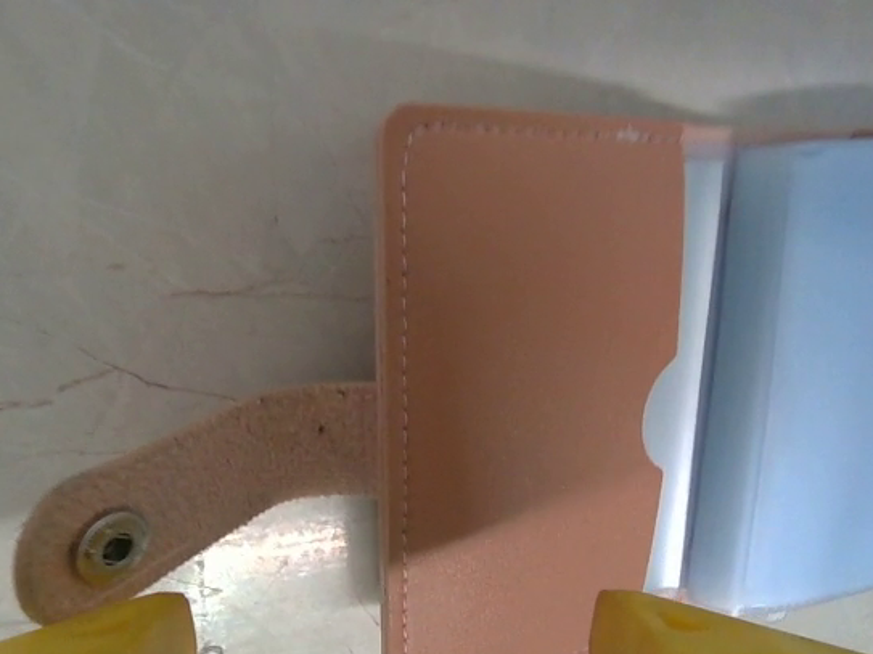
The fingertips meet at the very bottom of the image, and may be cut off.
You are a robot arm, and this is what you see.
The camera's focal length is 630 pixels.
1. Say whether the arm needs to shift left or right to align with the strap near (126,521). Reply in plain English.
Measured against the claw, the strap near (126,521) lies left.
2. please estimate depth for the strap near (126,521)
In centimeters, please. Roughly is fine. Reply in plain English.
The distance between the camera and the strap near (126,521) comes out to 9 centimetres.
